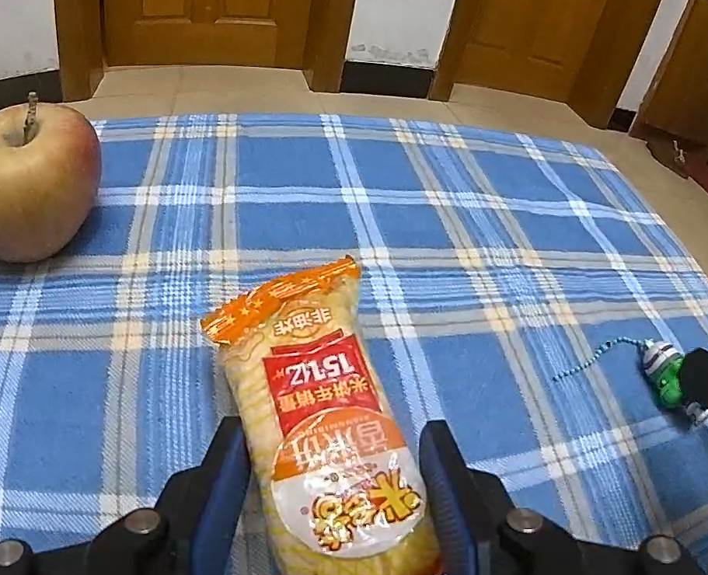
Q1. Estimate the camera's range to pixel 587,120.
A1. Close to 202.8 cm.

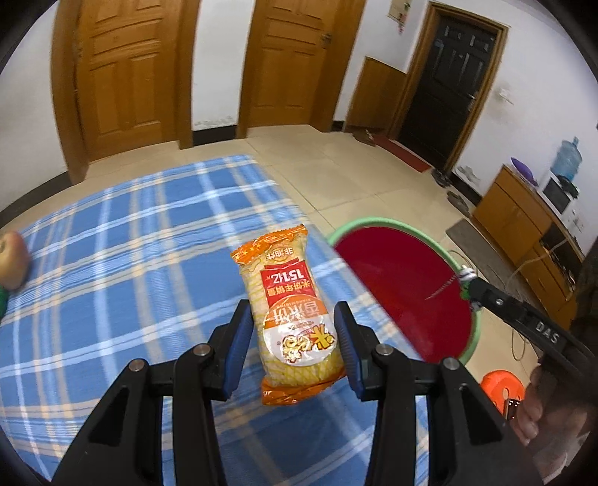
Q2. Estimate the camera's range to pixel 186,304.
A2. Close to 17.5 cm.

